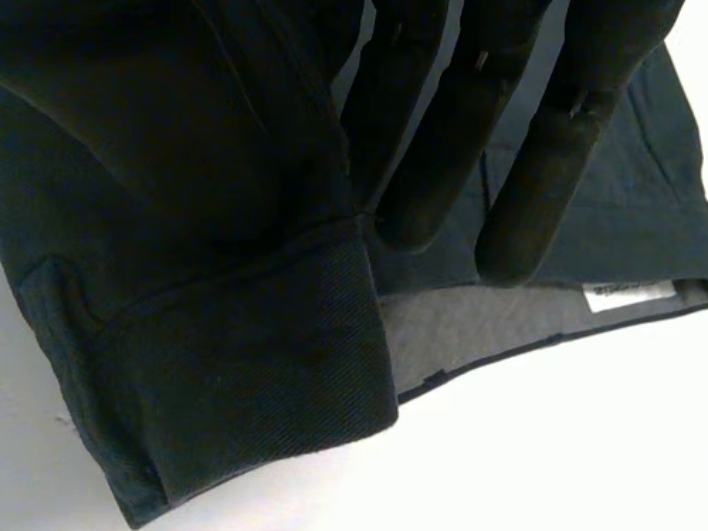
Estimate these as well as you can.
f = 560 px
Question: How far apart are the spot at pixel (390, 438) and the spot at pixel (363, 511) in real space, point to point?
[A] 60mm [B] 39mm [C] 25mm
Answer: [C]

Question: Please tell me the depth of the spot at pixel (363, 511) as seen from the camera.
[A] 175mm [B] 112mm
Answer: [A]

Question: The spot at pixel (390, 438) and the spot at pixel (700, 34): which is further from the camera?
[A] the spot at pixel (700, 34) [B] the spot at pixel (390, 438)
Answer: [A]

